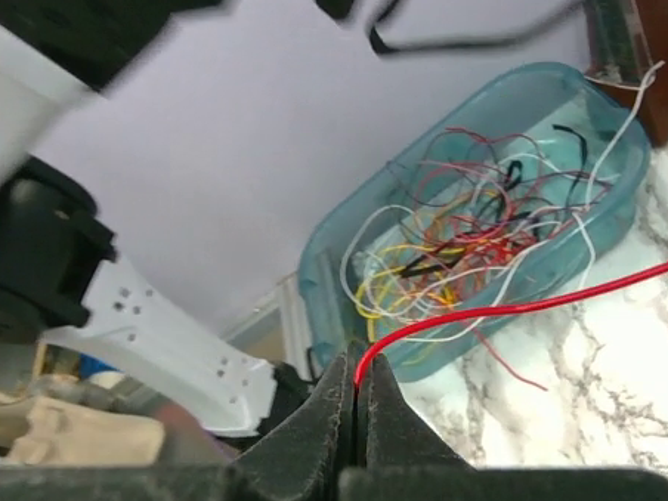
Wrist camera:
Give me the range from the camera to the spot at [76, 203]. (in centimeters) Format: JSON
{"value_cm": 36.5}
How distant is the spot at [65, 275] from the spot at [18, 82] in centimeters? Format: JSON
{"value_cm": 19.5}
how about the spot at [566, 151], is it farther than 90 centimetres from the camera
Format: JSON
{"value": false}
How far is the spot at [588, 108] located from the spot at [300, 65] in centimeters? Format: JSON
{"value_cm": 29.9}
